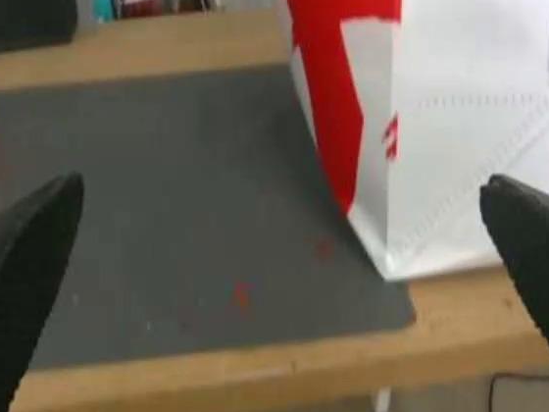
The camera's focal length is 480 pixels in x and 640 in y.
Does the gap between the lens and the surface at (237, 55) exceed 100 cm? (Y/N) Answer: N
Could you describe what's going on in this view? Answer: A white bag with red printing sits on a dark grey mat that lies on a light wooden table. Two dark gripper fingers reach in from the left and right edges. A few small reddish marks and pale specks are visible on the mat.
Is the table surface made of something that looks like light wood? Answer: Yes, it looks like light wood.
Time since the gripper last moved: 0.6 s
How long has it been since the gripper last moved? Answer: 0.6 s
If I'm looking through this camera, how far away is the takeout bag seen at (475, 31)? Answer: Roughly 27.8 cm.
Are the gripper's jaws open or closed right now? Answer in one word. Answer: Open
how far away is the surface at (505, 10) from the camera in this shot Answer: 27.5 cm or so.
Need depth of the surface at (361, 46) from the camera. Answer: It's 29.5 cm away.
